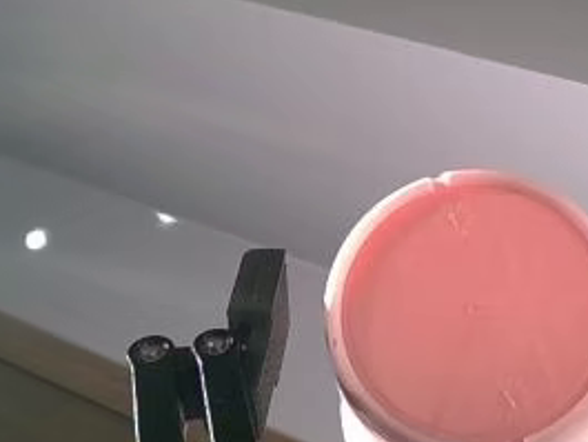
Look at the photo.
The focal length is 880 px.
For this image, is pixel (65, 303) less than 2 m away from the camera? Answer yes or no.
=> Yes
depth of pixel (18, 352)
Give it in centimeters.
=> 139.7
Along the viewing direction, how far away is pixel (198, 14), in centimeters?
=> 91.0
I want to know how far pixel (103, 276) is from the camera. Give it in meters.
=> 1.437
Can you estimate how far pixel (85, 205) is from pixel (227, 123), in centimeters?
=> 51.6
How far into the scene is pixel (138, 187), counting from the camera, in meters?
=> 1.421
